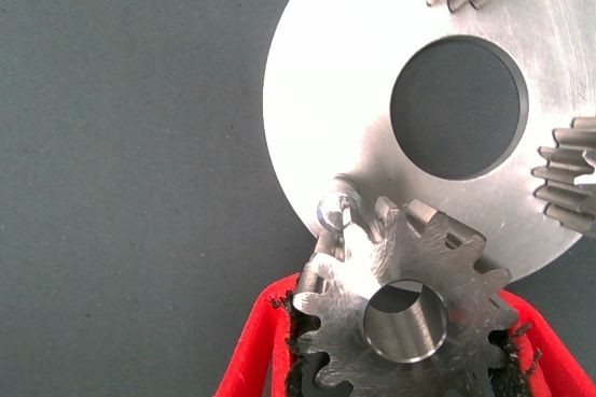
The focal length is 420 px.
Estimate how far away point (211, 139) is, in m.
0.151
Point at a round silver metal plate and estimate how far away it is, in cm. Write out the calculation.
Pixel: (352, 25)
Edges: (271, 44), (579, 116)
Apparent span = sqrt((579 - 271)**2 + (116 - 44)**2) = 316 px
Actual span ~ 11.5 cm
Distance = focal length * actual span / apparent span = 420 * 11.5 / 316 = 15.3 cm
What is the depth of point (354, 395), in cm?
7.8
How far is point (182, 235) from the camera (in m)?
0.157
